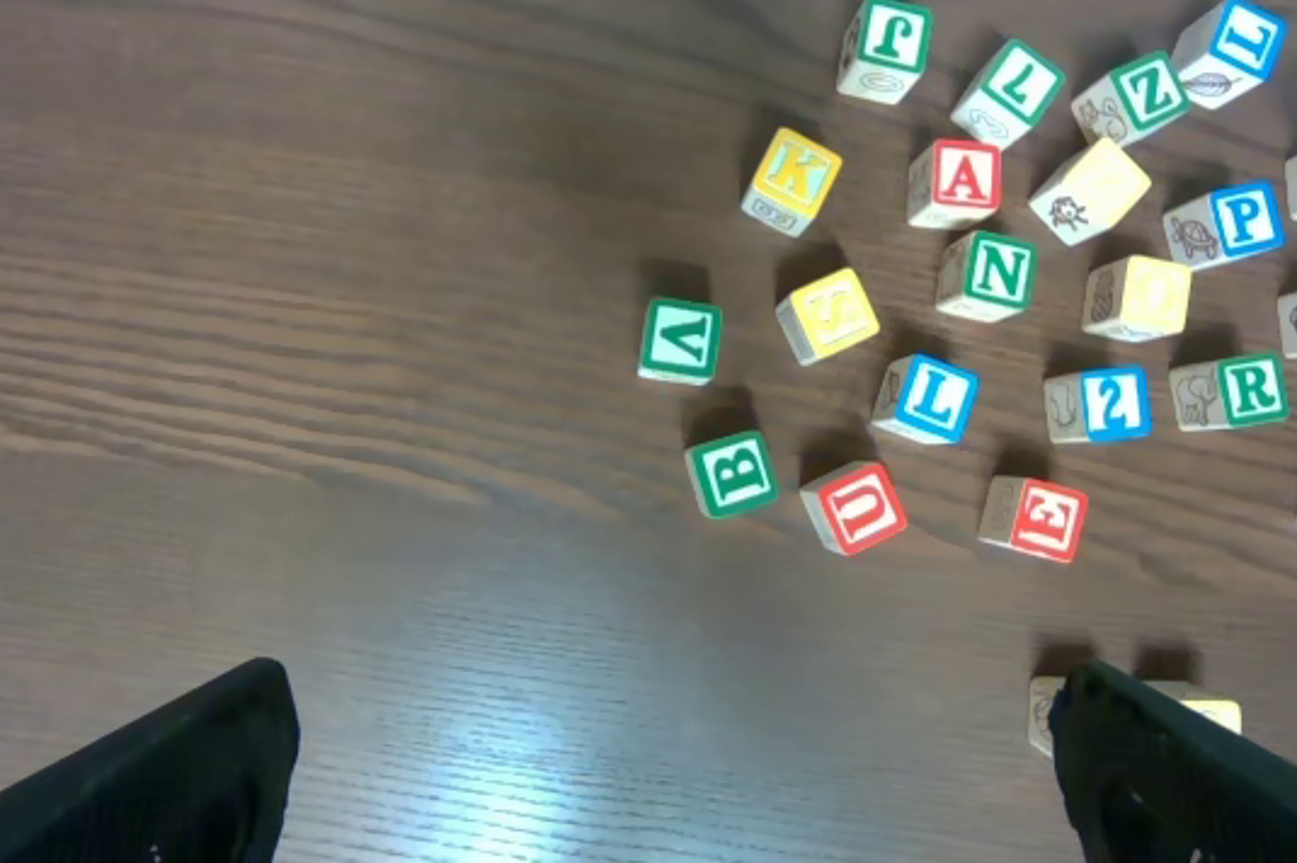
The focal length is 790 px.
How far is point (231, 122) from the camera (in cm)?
34.1
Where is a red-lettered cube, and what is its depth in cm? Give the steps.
Pixel: (852, 503)
Opposite edges: (816, 525), (894, 491)
Apparent size = sqrt((894 - 816)^2 + (525 - 491)^2) = 85 px
True size: about 3.5 cm
Depth = focal length * true size / apparent size = 790 * 3.5 / 85 = 32.5 cm
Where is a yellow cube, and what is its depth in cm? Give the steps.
Pixel: (825, 313)
Opposite edges: (785, 335), (867, 298)
Apparent size = sqrt((867 - 785)^2 + (335 - 298)^2) = 90 px
True size: about 3.7 cm
Depth = focal length * true size / apparent size = 790 * 3.7 / 90 = 32.5 cm
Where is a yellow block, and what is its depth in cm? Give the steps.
Pixel: (1106, 180)
Opposite edges: (1081, 158), (1130, 208)
Apparent size = sqrt((1130 - 1081)^2 + (208 - 158)^2) = 70 px
True size: about 3.1 cm
Depth = focal length * true size / apparent size = 790 * 3.1 / 70 = 35.0 cm
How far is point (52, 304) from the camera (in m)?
0.331
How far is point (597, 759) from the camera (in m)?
0.341
